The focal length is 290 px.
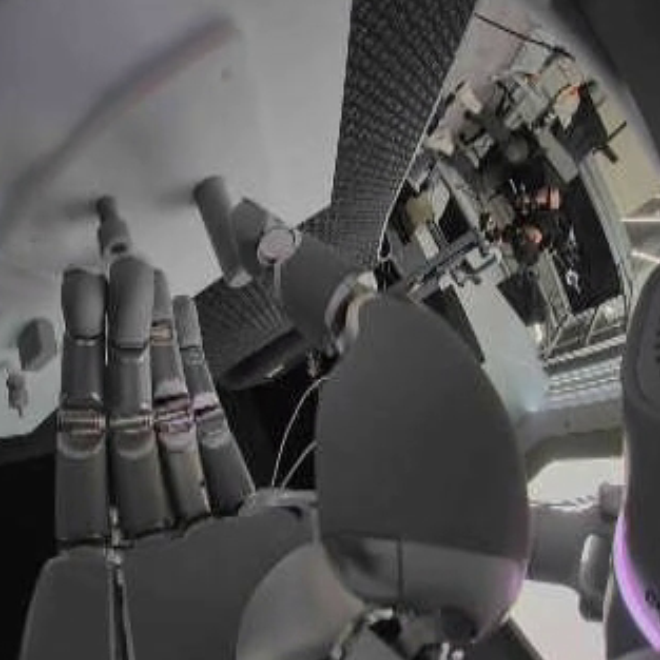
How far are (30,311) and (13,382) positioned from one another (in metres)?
0.06

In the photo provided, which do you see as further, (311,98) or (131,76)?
(311,98)

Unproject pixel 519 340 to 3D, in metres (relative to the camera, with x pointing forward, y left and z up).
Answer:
(2.925, -2.189, -0.075)

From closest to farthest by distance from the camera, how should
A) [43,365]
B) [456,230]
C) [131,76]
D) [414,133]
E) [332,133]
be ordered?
[131,76] → [43,365] → [332,133] → [414,133] → [456,230]

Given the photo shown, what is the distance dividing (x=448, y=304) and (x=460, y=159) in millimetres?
1781

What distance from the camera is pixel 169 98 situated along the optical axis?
0.07 m

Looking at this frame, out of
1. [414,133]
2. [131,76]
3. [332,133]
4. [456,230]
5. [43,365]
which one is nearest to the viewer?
[131,76]

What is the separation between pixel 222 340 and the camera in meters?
0.39

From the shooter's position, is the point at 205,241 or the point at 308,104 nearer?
the point at 308,104

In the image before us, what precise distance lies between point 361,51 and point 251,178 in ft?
0.26

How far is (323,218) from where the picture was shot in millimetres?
259

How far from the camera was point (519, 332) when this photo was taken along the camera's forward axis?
2.92 m

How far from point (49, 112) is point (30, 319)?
101 mm

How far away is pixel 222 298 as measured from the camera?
0.26 metres

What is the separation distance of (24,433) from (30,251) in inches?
10.47

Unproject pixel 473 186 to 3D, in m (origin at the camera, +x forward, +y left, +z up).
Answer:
(2.311, -1.319, 1.012)

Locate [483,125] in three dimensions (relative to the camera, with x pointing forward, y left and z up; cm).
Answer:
(197.8, -131.9, 131.7)

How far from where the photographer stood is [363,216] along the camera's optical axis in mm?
316

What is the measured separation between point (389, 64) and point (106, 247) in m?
0.16

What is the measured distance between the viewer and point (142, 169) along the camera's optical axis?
0.09 metres

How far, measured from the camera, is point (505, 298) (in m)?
2.94

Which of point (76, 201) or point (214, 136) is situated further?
point (214, 136)

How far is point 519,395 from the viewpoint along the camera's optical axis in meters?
2.94
